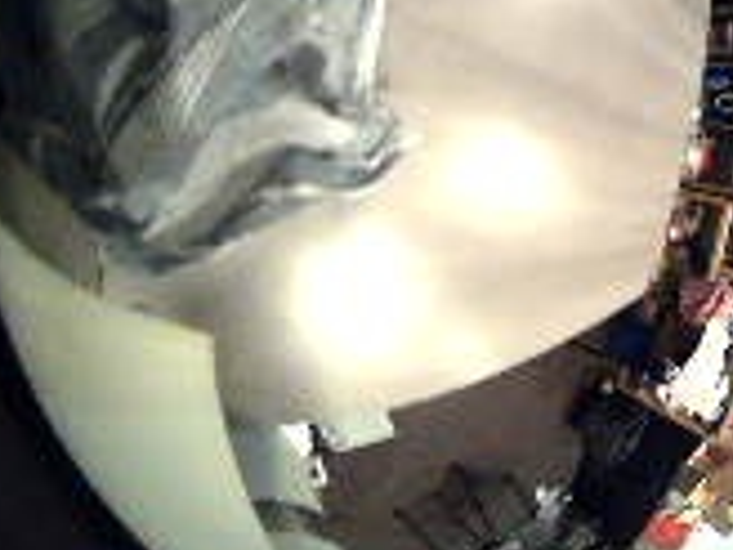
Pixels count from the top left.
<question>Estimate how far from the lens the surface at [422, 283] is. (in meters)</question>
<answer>0.321 meters</answer>
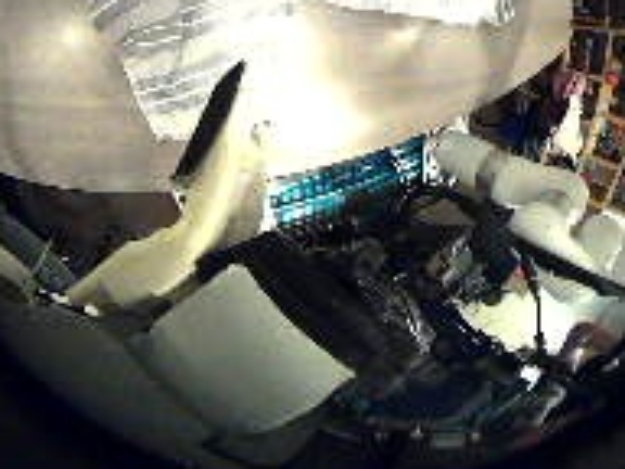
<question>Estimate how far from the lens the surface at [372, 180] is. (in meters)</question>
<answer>0.492 meters</answer>
